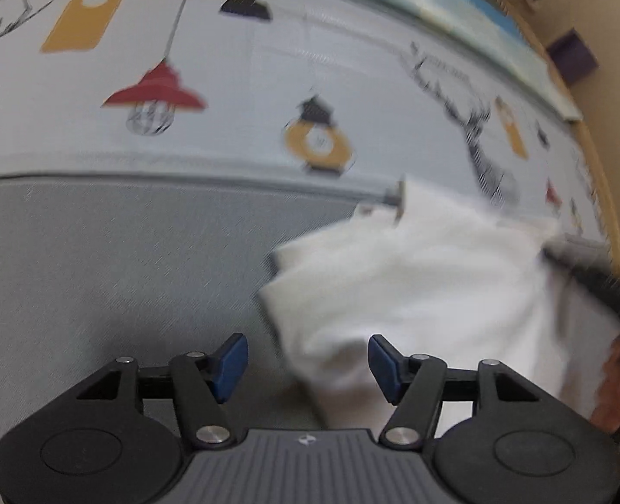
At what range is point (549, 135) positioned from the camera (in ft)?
1.923

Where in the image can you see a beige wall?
[612, 38]

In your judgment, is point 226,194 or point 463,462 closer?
point 463,462

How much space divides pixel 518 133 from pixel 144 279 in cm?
62.1

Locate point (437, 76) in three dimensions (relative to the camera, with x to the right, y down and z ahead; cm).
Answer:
(18.5, -25.7, 39.9)

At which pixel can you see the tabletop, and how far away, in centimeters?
(101, 276), 17.0 centimeters

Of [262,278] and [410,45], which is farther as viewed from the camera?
[410,45]

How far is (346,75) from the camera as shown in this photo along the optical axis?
0.311m

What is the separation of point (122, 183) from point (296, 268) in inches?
5.20

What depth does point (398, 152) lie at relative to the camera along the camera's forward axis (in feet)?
1.008

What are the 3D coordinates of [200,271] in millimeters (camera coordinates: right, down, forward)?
(-70, 12, 199)

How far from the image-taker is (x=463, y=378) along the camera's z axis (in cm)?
8.9

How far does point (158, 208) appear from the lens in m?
0.197

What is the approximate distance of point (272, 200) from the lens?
0.234 m

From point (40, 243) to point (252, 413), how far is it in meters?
0.178

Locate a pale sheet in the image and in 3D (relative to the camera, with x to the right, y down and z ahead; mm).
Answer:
[240,116], at (-55, -109, 242)

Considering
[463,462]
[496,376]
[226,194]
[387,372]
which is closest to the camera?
[463,462]

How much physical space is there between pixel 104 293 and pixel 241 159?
136 millimetres

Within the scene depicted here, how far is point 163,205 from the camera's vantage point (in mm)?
199

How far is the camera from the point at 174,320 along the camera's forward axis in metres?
0.184
